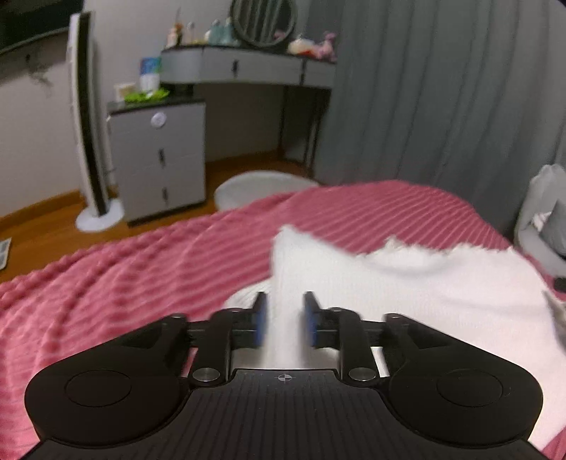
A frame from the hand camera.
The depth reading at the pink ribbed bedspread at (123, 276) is 19.6 cm.
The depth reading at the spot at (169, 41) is 88.6 cm.
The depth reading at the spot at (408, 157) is 108.5 cm.
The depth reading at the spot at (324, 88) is 125.0 cm.
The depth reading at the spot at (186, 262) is 22.5 cm.
